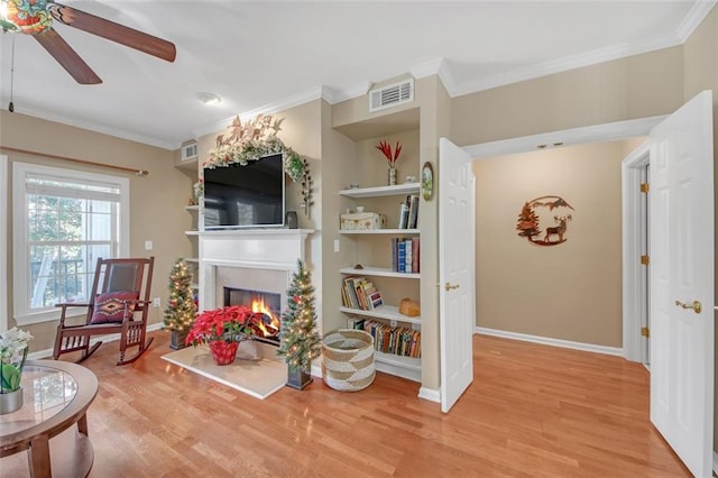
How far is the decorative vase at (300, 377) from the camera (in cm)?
245.9
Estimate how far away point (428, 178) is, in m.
2.285
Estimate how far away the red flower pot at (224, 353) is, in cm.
280.9
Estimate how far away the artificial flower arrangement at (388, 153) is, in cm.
287.1
